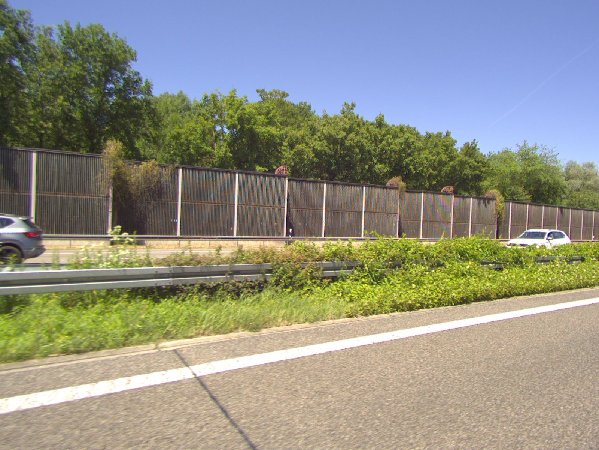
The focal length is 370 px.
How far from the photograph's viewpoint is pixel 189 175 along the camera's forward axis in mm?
26355

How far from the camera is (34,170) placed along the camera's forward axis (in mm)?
21441

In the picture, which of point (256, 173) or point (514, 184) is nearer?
point (256, 173)

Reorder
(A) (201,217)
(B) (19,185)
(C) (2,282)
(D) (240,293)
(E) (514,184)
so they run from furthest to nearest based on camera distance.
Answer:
(E) (514,184), (A) (201,217), (B) (19,185), (D) (240,293), (C) (2,282)

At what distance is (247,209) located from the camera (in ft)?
92.0

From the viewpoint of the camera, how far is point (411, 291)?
7473 mm

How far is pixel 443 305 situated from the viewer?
24.6 feet

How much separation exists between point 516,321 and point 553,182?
189ft

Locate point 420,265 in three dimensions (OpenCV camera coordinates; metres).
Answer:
(2.77, 0.89, 8.37)

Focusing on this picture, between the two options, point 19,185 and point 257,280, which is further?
point 19,185

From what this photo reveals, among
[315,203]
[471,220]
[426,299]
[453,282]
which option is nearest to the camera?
[426,299]

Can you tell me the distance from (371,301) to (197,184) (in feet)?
72.1

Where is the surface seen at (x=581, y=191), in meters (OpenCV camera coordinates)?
(50.92, -5.88, 65.51)

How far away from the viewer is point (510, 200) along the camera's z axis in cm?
4691

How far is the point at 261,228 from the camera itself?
93.5 feet

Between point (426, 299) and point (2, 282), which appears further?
point (426, 299)

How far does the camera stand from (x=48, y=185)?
71.3 ft

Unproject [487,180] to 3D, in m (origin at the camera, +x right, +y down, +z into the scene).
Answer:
(24.31, -5.50, 47.32)

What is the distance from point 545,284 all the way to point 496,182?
44.2m

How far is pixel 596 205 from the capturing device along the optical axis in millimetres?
63194

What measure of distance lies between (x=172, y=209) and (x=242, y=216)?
498 centimetres

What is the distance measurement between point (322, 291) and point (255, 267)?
1389 millimetres

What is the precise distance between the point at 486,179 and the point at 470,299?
45099 mm
